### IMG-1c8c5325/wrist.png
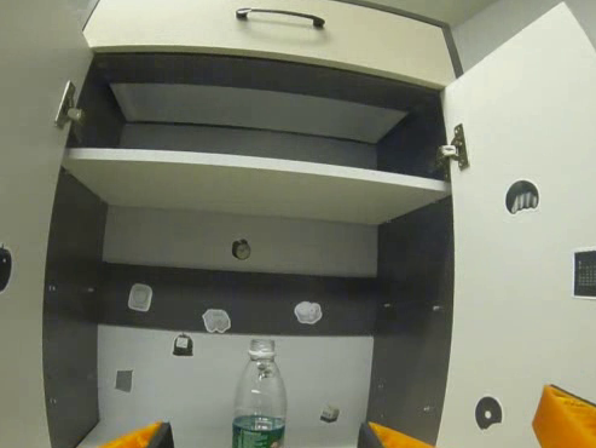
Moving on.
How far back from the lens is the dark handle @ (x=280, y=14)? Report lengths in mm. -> roughly 438 mm
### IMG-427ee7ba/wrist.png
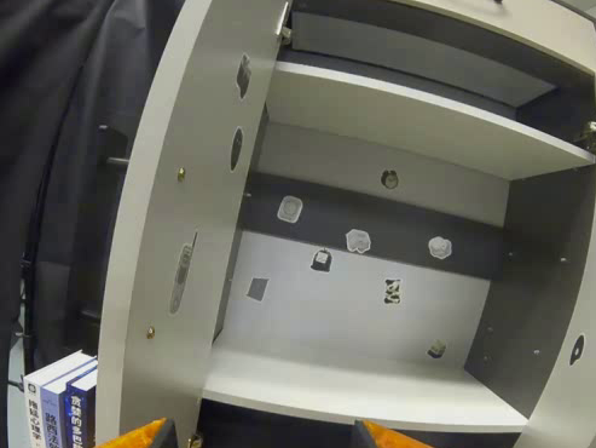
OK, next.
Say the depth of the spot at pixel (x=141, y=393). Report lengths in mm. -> roughly 180 mm
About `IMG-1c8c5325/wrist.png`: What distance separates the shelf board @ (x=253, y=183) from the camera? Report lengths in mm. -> roughly 478 mm
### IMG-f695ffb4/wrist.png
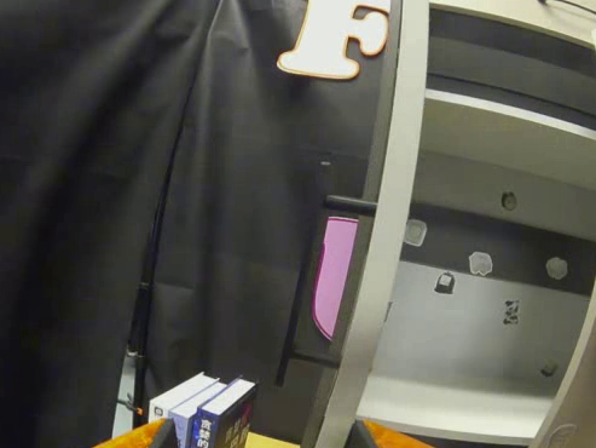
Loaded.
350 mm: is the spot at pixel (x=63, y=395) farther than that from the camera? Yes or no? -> yes
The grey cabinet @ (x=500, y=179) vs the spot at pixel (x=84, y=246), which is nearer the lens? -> the spot at pixel (x=84, y=246)
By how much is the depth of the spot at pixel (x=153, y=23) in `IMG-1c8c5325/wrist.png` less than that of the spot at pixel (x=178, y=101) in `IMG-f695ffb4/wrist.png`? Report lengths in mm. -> 256 mm
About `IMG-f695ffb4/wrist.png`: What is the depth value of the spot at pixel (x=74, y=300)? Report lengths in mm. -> roughly 531 mm
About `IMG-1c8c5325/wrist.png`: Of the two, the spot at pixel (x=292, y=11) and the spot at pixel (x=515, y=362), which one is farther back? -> the spot at pixel (x=292, y=11)
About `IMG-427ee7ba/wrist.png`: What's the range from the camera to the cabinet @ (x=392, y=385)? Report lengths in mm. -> roughly 501 mm
